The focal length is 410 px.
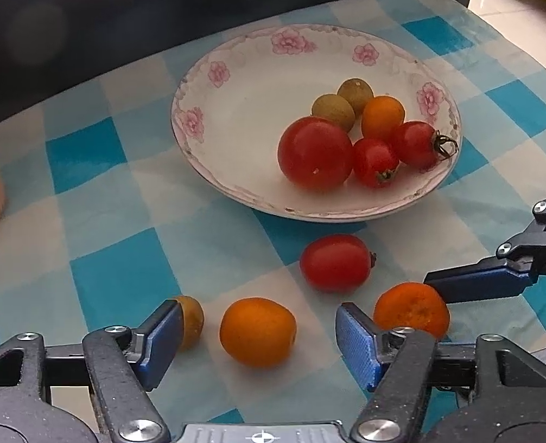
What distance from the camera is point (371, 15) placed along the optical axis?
1.179 ft

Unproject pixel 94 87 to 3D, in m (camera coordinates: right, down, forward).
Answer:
(-0.148, -0.112, 0.303)

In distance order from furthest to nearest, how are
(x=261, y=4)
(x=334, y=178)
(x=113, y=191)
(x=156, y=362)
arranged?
(x=261, y=4) → (x=113, y=191) → (x=334, y=178) → (x=156, y=362)

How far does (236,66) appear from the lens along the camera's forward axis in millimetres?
287

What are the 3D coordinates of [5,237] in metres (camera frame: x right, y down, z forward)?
(-0.176, 0.011, 0.226)

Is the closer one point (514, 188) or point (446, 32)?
point (514, 188)

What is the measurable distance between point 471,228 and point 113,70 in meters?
0.30

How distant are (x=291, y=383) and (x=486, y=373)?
0.12 meters

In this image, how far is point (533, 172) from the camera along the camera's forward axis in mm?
256

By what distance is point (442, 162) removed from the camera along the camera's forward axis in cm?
22.2

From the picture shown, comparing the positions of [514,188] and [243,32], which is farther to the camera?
[243,32]

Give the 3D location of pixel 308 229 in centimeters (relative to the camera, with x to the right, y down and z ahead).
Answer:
(2.0, 0.4, 23.3)

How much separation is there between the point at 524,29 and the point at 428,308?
1231 mm

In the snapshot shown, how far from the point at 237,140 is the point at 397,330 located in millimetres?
181

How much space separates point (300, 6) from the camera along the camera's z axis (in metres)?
0.35

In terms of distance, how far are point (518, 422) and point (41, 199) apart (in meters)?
0.28

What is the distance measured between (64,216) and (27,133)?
0.10m

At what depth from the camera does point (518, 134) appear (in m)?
0.28

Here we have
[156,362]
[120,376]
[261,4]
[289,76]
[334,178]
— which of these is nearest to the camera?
[120,376]

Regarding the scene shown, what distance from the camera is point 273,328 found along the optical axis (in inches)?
6.89

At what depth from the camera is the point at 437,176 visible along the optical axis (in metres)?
0.21

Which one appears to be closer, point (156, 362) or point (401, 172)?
point (156, 362)

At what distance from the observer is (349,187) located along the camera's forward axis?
0.24m
